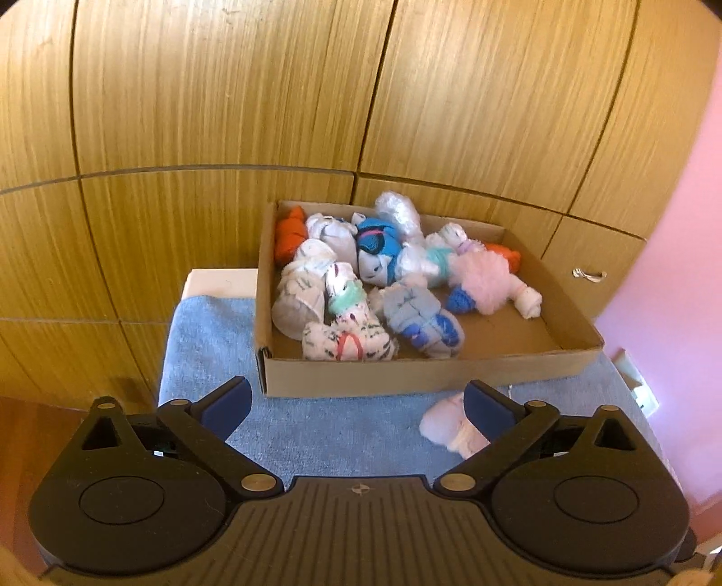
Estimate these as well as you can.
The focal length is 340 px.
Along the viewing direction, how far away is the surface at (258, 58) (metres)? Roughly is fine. 0.24 metres
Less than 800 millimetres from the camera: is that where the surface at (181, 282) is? yes
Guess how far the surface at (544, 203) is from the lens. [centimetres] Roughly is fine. 43 centimetres
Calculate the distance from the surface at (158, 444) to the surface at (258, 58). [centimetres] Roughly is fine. 32 centimetres
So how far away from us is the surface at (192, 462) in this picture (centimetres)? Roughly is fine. 7 centimetres
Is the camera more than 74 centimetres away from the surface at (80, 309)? no
